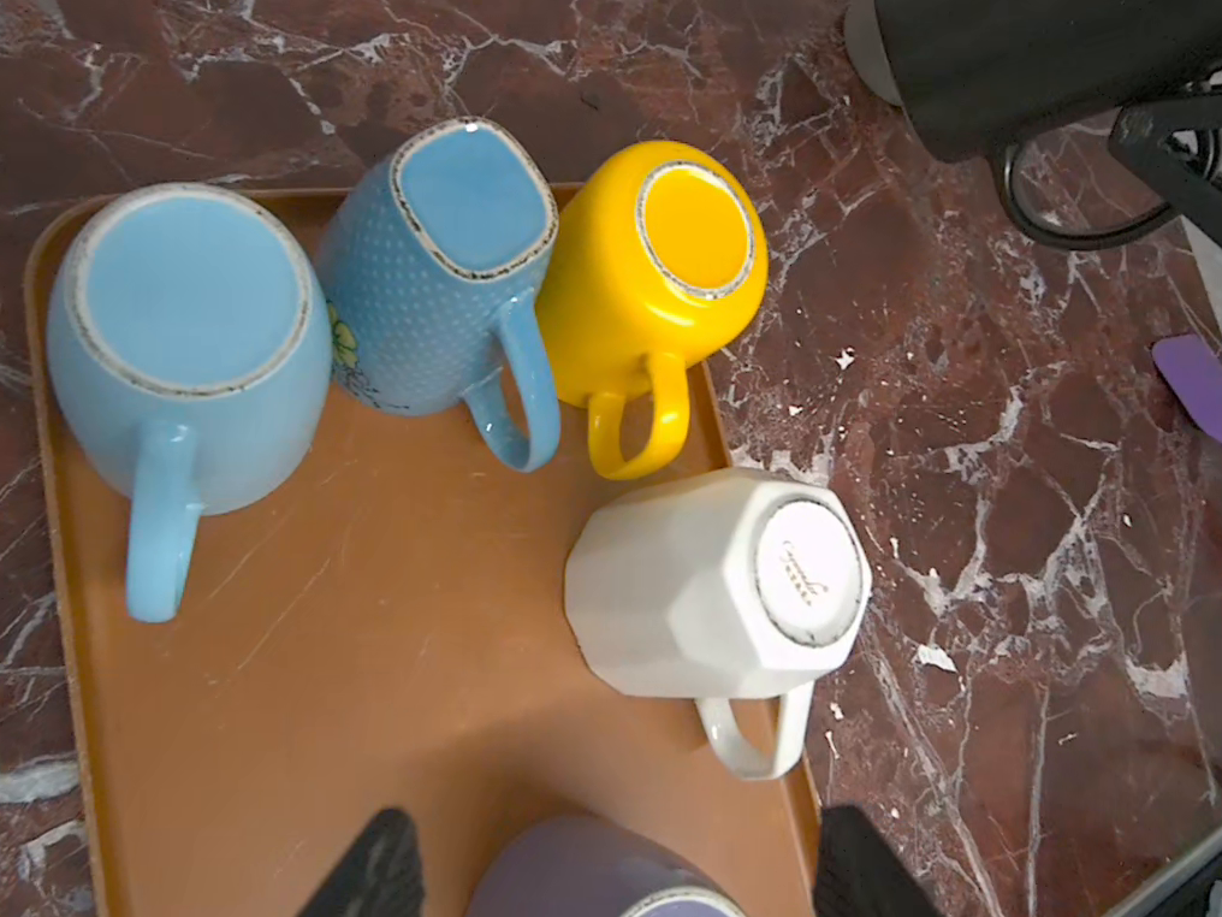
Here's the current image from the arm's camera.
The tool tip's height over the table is 24.0 cm.
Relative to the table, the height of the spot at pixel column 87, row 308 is 10.7 cm.
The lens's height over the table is 33.4 cm.
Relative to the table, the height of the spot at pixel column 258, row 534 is 0.0 cm.
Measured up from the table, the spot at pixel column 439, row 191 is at 10.8 cm.
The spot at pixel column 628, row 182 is 10.0 cm above the table.
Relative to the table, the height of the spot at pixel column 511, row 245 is 10.8 cm.
